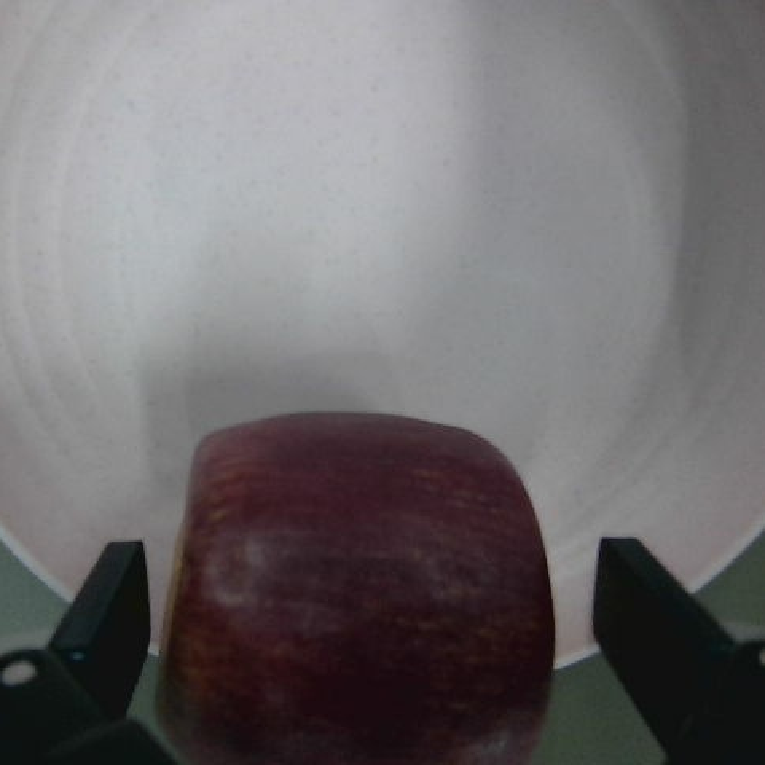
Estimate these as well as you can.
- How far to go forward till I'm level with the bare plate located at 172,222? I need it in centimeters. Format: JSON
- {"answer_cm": 1.7}
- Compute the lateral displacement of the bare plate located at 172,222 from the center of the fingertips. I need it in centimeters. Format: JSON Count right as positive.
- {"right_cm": -4.3}
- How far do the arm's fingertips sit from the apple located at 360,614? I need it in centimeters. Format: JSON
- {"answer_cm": 4.7}
